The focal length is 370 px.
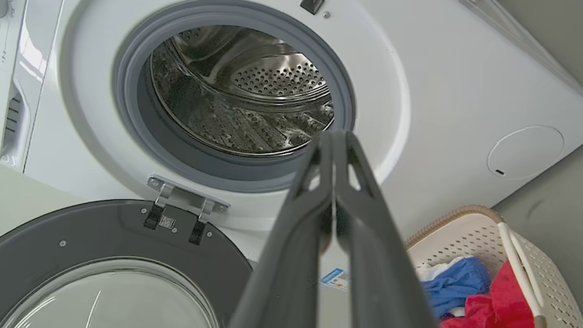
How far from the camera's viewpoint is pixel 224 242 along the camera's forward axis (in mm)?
667

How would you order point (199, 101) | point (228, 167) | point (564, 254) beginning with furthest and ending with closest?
point (199, 101) → point (228, 167) → point (564, 254)

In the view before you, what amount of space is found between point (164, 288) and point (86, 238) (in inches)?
5.25

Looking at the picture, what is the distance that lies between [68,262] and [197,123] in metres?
0.29

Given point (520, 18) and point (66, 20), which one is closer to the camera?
point (66, 20)

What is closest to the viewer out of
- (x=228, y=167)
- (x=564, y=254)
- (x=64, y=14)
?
(x=64, y=14)

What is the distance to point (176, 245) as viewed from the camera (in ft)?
2.05

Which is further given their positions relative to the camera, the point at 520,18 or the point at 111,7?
the point at 520,18

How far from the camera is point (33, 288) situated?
53.6 centimetres

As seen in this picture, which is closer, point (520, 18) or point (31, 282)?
point (31, 282)

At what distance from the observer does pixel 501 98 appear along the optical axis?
0.47m

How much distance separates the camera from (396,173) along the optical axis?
58.2cm

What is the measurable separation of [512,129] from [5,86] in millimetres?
703

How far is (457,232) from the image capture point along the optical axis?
0.57 metres

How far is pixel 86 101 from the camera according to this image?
55.2 cm

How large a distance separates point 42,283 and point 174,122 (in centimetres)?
28.8

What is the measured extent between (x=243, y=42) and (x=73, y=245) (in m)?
0.54

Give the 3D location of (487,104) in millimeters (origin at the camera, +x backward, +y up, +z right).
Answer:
(-479, 79, 264)

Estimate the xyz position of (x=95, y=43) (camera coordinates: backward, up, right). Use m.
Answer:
(-0.479, 0.153, -0.246)

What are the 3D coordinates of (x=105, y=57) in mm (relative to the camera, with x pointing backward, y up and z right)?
(-495, 138, -242)

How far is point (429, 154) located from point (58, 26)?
0.52 m

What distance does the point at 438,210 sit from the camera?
2.093ft

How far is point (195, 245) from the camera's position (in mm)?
640
